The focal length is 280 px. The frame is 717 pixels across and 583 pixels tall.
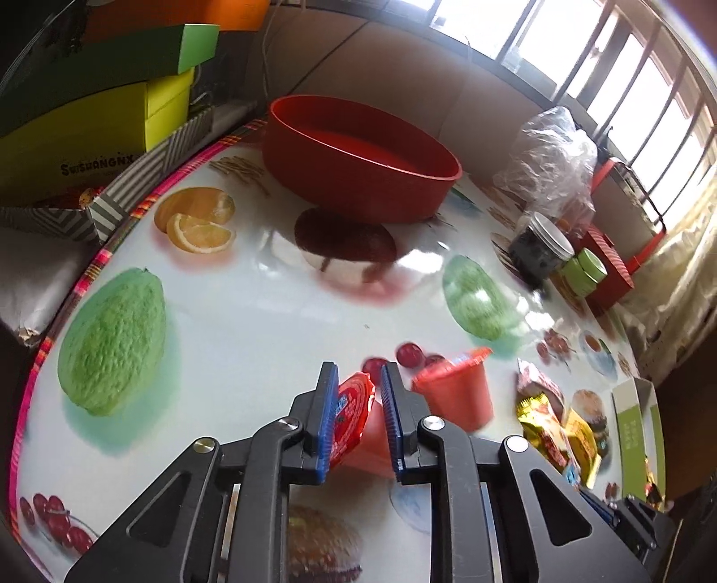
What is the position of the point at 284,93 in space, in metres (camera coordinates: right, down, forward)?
(-0.121, -0.353, 0.358)

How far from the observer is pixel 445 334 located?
0.19 meters

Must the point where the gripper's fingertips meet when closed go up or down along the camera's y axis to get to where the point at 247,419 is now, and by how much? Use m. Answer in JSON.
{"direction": "down", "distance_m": 0.021}

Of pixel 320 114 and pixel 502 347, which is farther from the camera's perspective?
pixel 320 114

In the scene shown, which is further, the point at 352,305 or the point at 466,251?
the point at 466,251

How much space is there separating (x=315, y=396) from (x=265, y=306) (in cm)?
7.9

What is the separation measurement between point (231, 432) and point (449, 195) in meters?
0.35

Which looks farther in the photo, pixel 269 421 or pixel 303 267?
pixel 303 267

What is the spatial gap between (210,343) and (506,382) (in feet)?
0.66

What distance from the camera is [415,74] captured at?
1.092ft

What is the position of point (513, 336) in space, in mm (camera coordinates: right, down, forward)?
(138, 31, 213)

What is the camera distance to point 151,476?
0.08m

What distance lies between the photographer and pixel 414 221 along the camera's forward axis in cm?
25.2

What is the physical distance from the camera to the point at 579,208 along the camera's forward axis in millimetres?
307

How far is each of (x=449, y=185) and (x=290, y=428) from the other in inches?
9.37

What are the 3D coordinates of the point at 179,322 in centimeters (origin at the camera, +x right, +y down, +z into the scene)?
(-9.7, 1.2, 12.8)

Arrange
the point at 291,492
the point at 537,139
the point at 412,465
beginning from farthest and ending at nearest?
the point at 537,139, the point at 291,492, the point at 412,465

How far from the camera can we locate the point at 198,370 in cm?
11.9

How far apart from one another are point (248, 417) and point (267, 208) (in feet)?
0.51

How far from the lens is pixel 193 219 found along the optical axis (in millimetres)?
170

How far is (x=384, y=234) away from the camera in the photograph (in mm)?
229

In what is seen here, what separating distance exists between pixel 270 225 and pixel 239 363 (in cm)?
10.8

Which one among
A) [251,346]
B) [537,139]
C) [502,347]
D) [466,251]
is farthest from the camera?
[537,139]

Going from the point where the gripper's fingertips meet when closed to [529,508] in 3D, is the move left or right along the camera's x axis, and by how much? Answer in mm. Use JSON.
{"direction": "right", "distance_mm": 40}

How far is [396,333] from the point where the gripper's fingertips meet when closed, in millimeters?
52

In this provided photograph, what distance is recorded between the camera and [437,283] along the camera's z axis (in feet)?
0.71

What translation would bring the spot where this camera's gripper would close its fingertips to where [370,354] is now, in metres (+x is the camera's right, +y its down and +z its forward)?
(0.008, -0.004, 0.029)
